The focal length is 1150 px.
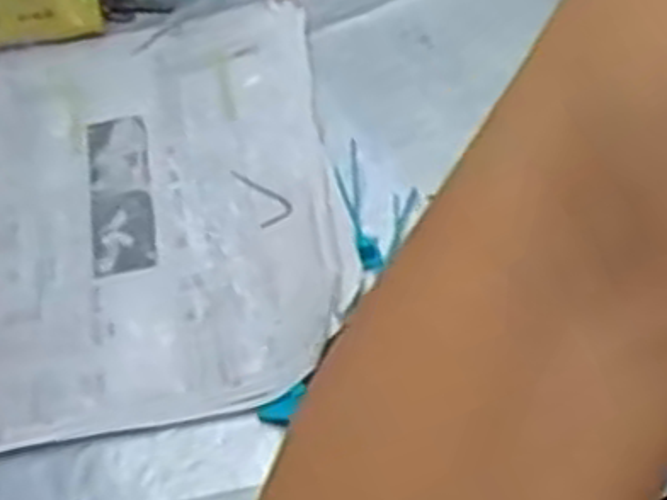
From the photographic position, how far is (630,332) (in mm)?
253

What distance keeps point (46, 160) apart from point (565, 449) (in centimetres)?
53.2

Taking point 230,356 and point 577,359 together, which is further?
point 230,356

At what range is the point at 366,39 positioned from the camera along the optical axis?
77.8 centimetres

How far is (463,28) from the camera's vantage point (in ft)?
2.547

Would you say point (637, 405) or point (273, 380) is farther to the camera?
point (273, 380)

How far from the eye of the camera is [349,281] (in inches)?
24.95

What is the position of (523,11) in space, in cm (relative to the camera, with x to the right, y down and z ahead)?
(12.9, -16.3, 77.4)

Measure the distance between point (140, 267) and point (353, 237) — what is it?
0.402 ft

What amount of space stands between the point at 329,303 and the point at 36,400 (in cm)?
15.9

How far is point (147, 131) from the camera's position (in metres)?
0.731

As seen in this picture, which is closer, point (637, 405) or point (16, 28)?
point (637, 405)

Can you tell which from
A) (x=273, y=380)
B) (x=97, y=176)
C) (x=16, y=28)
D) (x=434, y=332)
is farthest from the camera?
(x=16, y=28)

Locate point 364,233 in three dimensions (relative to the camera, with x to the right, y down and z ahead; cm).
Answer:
(1.8, -0.9, 65.5)

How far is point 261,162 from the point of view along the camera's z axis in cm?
70.4

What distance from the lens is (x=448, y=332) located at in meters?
0.255

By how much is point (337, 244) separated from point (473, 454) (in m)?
0.397

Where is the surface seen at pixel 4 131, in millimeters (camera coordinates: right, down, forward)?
(-210, -76, 756)

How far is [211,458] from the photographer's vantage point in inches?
23.08

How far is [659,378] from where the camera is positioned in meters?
0.260

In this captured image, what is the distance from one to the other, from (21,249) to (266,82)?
188 millimetres

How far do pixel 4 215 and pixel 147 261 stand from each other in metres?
0.095

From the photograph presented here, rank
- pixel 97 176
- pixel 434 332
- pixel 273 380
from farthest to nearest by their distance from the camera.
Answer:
pixel 97 176, pixel 273 380, pixel 434 332
